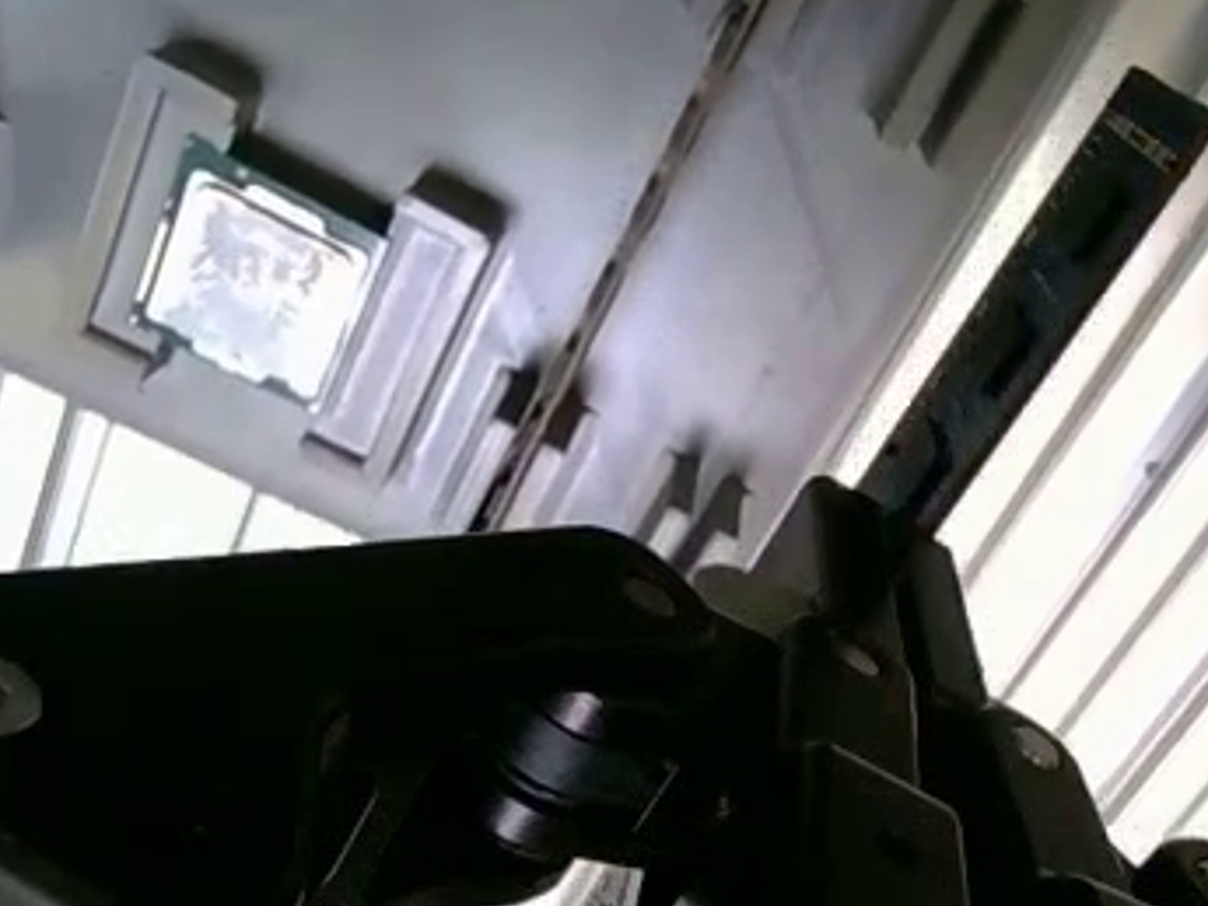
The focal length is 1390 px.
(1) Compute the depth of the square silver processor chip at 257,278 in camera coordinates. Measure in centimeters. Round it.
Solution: 25 centimeters
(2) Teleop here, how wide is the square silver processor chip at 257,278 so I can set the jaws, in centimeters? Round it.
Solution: 4 centimeters
